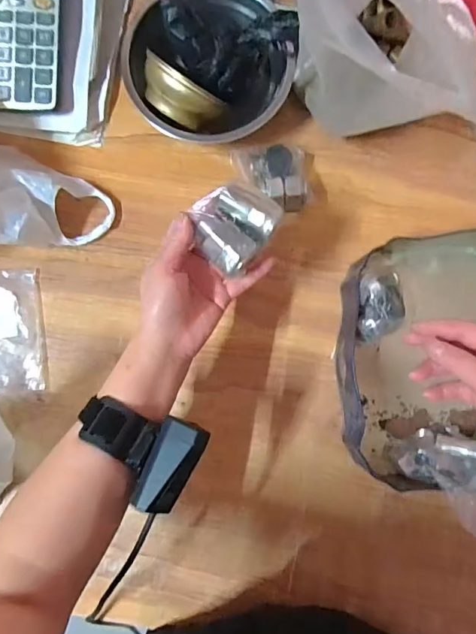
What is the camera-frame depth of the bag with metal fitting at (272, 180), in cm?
46.8
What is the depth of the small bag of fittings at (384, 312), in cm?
44.6
